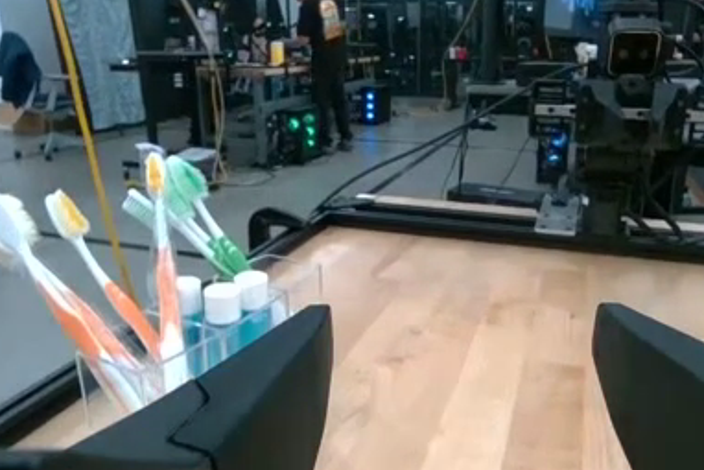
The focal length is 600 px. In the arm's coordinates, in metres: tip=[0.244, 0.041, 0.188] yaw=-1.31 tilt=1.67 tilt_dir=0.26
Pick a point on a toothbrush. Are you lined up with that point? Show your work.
Toothbrush: at (70, 222)
Where the gripper would land if it went straight down: below the picture
Error right in the picture ≈ -0.211 m
Error up in the picture ≈ 0.242 m
Picture right, in the arm's axes = (cos(yaw), sin(yaw)) = (cos(-1.31), sin(-1.31)) = (0.258, -0.966)
Picture up, in the arm's axes = (-sin(yaw), cos(yaw)) = (0.966, 0.258)
Move = error right × picture right + error up × picture up = -0.211 × (0.258, -0.966) + 0.242 × (0.966, 0.258) = (0.179, 0.266) m
Goal = tip + move = (0.244, 0.041) + (0.179, 0.266) = (0.423, 0.307) m
Distance to move = √(0.179² + 0.266²) = 0.321 m
Lined up (within 0.02 m)? 0.321 ≥ 0.02, so no
